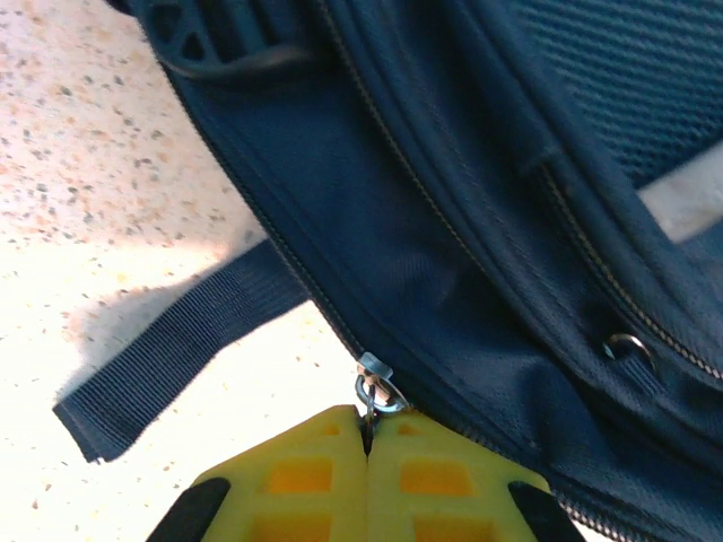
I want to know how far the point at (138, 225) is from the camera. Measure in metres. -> 0.148 m
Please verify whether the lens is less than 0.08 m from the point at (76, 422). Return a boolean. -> false
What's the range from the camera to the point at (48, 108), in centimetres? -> 14.0 cm
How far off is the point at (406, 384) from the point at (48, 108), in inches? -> 5.6 in
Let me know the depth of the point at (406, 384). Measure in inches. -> 3.8 in
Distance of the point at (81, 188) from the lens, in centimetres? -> 14.5 cm
